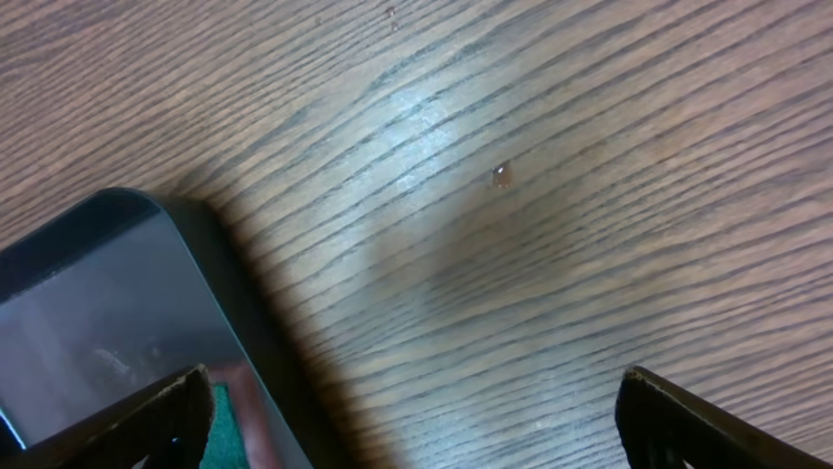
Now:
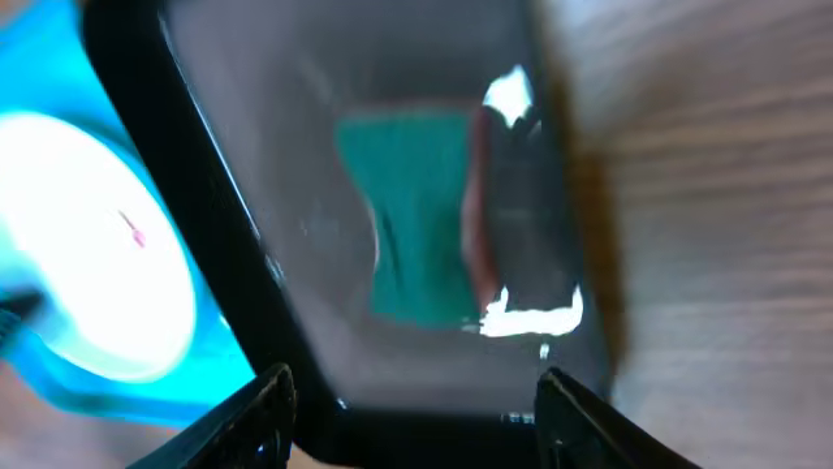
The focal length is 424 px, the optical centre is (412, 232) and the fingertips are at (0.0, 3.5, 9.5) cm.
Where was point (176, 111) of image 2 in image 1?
out of view
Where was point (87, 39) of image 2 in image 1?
out of view
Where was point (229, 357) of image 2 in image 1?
out of view
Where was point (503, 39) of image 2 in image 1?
[232, 314]
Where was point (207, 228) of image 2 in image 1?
out of view
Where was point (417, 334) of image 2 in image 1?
out of view
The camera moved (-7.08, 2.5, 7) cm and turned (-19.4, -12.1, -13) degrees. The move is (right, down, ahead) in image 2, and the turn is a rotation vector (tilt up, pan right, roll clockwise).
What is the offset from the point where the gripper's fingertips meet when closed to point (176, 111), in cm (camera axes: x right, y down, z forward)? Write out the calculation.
Match in image 1: out of view, so can't triangulate
Depth by eye ≈ 21.4 cm
Right of the camera ≈ -12.1 cm
Down from the camera ≈ -6.2 cm
From the fingertips = (right, down, depth) − fingertips = (-12.1, -6.2, 21.4) − (0.0, 3.5, 9.5) = (-12.1, -9.7, 11.9) cm
Between the fingers? no
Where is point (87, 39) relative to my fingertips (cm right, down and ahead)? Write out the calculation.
Match in image 1: out of view, so can't triangulate
Depth by eye ≈ 18.2 cm
Right of the camera ≈ -14.1 cm
Down from the camera ≈ -8.4 cm
From the fingertips = (right, down, depth) − fingertips = (-14.1, -8.4, 18.2) − (0.0, 3.5, 9.5) = (-14.1, -11.9, 8.7) cm
Between the fingers? no
